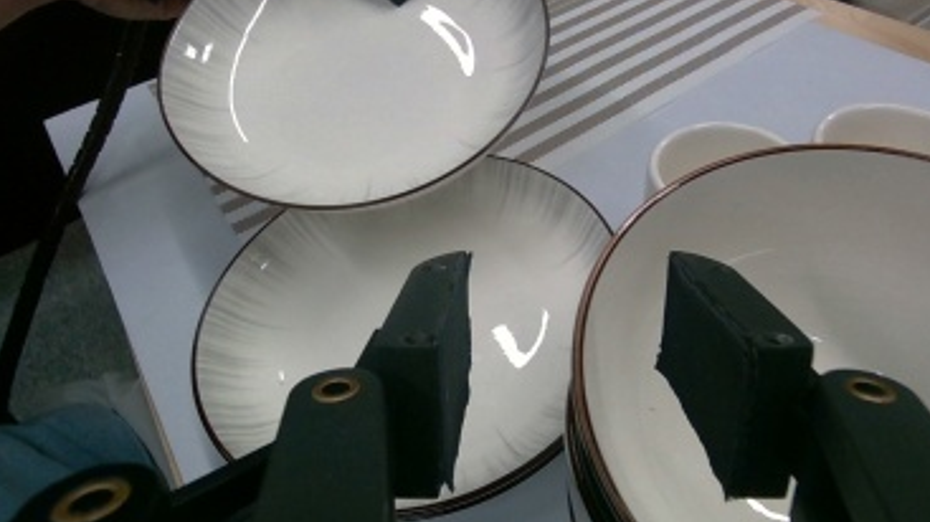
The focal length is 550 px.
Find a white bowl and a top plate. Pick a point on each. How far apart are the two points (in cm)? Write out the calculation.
White bowl: pixel (895, 247), depth ≈ 14.0 cm
Top plate: pixel (340, 95), depth ≈ 27.2 cm
Offset across the image ≈ 20.1 cm
Depth offset = 27.2 - 14.0 = 13.2 cm
Distance = sqrt(offset across the image^2 + depth offset^2) = sqrt(20.1^2 + 13.2^2) = 24.0 cm
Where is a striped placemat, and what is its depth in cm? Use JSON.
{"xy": [657, 21], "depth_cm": 44.3}
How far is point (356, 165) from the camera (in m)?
0.25
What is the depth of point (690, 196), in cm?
14.0
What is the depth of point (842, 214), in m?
0.14
